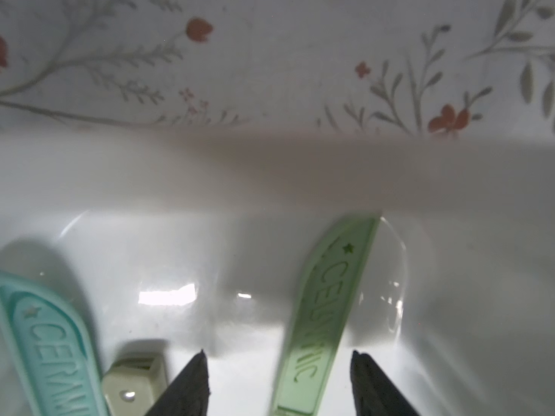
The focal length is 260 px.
### Report the depth value at the green fruit knife near (322,314). (Unit: centimeters) Answer in a sentence.
In this image, the depth of the green fruit knife near (322,314) is roughly 9.3 centimeters.

### Report the depth value at the beige folding knife near (137,377). (Unit: centimeters) Answer in a sentence.
In this image, the depth of the beige folding knife near (137,377) is roughly 9.2 centimeters.

### Report the depth value at the teal knife near (46,354). (Unit: centimeters) Answer in a sentence.
In this image, the depth of the teal knife near (46,354) is roughly 8.4 centimeters.

### What's the planar correction from the current tool axis to the teal knife near (46,354)? (Unit: centimeters) Answer in a sentence.
In the wrist camera view, aligning the jaws with the teal knife near (46,354) takes a move of 8.0 centimeters left and 1.4 centimeters up.

### How far do the fingertips need to slide left or right to match up with the green fruit knife near (322,314)? (Unit: centimeters) Answer in a sentence.
Laterally, the green fruit knife near (322,314) lies away from the gripper tips by 1.3 centimeters right.

### Is the beige folding knife near (137,377) right of the gripper or left of it? Answer in a sentence.
In this image, the beige folding knife near (137,377) sits on the gripper's left.

